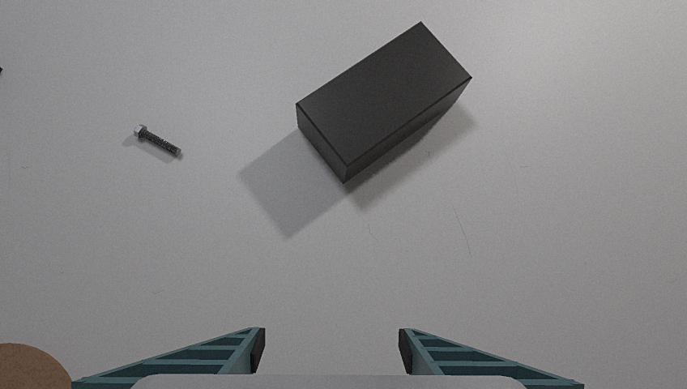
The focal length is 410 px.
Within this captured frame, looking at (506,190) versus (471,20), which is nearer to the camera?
(506,190)

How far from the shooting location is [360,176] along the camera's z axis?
10.62 inches

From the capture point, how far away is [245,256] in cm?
25.2

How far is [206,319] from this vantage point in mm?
241

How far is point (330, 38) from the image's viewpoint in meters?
0.295

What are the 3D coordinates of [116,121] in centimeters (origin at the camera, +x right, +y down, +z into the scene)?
(-14.8, -4.8, 26.9)

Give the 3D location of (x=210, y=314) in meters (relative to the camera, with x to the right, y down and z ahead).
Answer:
(-0.078, 0.071, 0.242)

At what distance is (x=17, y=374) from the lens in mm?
224

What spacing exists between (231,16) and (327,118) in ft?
0.399

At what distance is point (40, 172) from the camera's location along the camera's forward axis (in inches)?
10.12

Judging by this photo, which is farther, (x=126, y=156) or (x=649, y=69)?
(x=649, y=69)

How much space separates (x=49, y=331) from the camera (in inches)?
9.23

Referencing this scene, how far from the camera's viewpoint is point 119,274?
245mm

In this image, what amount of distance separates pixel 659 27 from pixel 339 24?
0.245m

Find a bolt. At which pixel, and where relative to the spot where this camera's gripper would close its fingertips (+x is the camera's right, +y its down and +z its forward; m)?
[155, 138], offset (-0.116, -0.081, 0.129)

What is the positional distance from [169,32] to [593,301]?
33.3 cm

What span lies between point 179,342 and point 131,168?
111mm

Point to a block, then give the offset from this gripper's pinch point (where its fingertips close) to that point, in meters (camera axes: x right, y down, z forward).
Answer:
(381,100), offset (0.026, -0.101, 0.113)
